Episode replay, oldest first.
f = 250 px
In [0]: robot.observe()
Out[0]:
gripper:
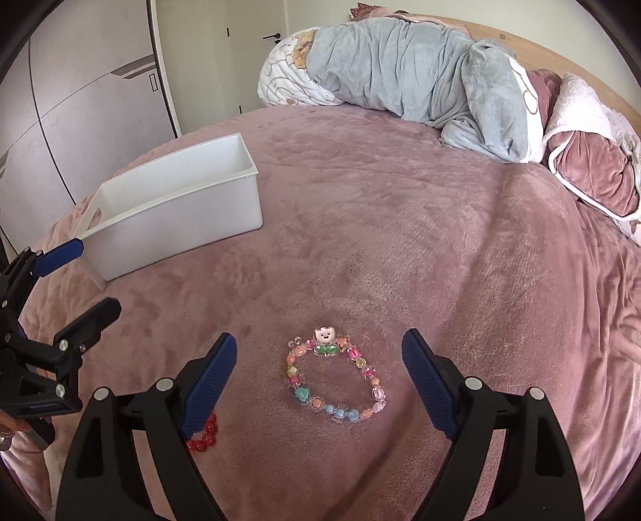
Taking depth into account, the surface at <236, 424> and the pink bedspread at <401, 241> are 25.1 cm apart.
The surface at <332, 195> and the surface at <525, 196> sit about 34.7 cm from each other.
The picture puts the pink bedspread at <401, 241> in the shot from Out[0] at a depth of 27.6 cm.
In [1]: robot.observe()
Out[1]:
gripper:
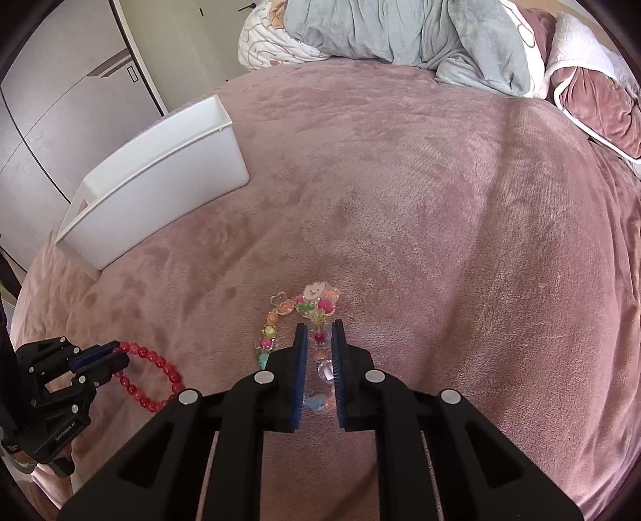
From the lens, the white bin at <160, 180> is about 23.1 cm away.
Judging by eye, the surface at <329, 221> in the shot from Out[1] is 20.8 cm from the camera.
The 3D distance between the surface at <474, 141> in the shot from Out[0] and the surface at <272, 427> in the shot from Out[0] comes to 70.2 cm.
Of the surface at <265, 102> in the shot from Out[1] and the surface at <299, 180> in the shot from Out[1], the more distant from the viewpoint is the surface at <265, 102> in the shot from Out[1].
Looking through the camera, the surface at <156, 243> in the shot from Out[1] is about 25.6 cm away.
